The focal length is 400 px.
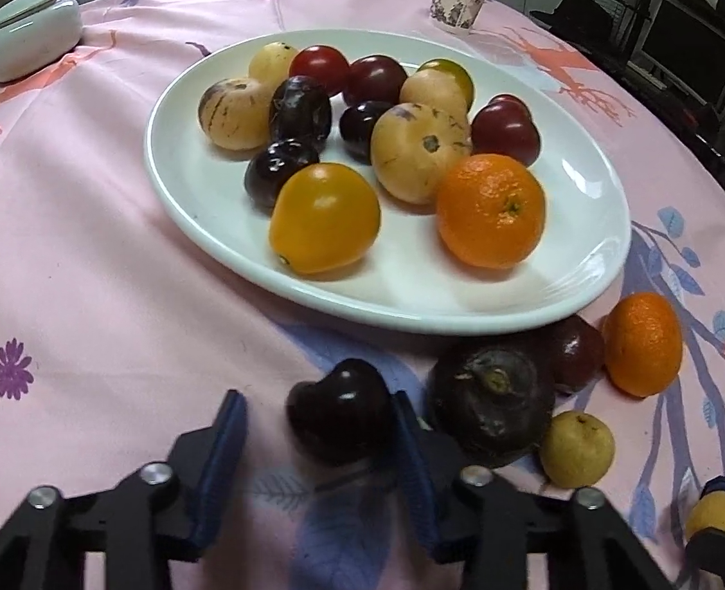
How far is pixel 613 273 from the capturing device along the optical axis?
0.456 ft

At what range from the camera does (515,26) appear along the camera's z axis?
437 mm

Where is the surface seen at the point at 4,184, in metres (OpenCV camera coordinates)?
(-0.218, -0.071, 0.162)

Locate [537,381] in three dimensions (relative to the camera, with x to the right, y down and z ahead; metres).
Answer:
(0.059, 0.028, 0.121)

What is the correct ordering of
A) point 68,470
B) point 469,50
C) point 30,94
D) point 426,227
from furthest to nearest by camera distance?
1. point 469,50
2. point 30,94
3. point 426,227
4. point 68,470

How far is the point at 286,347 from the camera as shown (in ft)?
0.437

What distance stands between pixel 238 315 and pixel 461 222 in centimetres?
8.8

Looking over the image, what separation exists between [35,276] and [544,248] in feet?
0.796

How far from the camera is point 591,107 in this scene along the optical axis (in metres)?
0.311

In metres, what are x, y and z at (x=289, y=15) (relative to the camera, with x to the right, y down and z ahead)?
(-0.070, -0.308, 0.352)

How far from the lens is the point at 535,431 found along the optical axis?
0.113 metres

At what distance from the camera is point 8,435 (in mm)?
95

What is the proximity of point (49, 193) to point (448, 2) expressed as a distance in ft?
1.446

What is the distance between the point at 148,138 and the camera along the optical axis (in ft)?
0.477

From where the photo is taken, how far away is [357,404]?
0.108 m

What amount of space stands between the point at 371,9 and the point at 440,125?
0.360 m

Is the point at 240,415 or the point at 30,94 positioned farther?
the point at 30,94

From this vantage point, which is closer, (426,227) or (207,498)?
(207,498)

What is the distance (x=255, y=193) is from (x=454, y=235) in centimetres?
8.0

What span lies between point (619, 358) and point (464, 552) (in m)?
0.116

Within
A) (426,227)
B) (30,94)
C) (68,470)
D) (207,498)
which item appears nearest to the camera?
(207,498)

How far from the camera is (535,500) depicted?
0.077 m

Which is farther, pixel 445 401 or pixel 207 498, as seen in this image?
pixel 445 401
